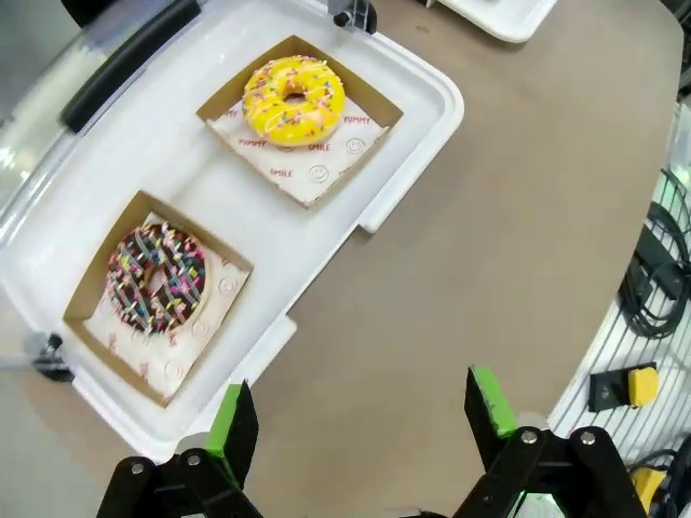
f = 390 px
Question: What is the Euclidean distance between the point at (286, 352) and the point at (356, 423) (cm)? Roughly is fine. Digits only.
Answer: 9

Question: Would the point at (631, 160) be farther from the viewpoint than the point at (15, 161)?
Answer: Yes.

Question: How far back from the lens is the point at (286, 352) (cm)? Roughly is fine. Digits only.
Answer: 33

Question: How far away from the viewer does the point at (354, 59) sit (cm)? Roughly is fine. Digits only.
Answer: 37

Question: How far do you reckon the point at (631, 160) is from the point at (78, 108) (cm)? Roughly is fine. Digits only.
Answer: 55

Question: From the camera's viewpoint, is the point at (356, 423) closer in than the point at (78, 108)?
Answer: No.

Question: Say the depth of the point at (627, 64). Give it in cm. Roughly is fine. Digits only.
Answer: 42

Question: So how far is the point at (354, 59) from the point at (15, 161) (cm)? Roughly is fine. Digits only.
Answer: 32

